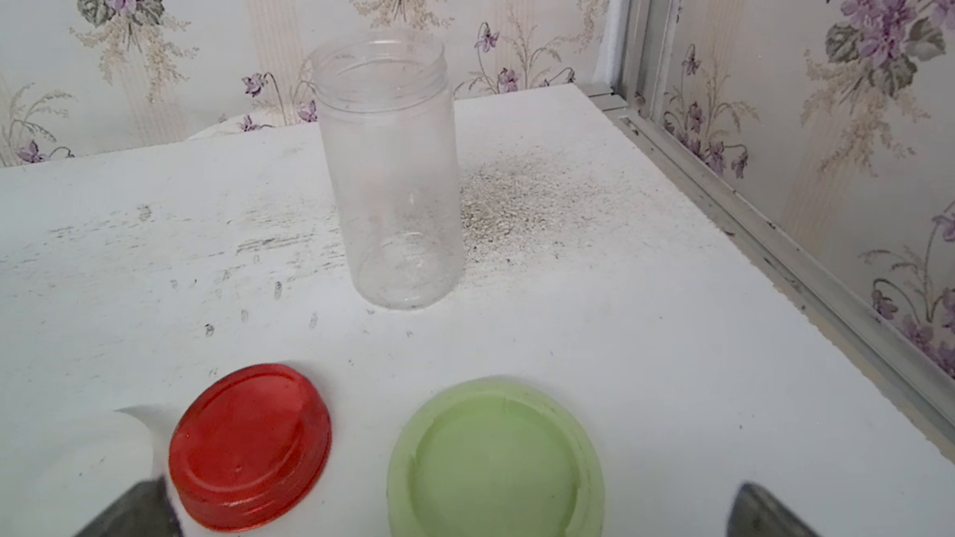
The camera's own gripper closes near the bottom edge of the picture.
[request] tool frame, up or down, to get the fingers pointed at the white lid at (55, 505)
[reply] down
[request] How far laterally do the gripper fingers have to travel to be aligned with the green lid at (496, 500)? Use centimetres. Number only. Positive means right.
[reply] +1.9
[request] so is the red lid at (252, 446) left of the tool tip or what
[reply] yes
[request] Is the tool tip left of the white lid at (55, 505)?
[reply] no
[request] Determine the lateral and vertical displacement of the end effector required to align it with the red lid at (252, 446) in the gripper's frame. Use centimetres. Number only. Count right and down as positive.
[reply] -7.7, +8.9
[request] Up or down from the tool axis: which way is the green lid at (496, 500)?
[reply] down
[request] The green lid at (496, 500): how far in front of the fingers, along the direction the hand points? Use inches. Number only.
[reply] 2.9
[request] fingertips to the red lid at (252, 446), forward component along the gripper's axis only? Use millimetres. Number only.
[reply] 90
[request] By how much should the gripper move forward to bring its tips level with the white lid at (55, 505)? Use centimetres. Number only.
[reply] 7.7
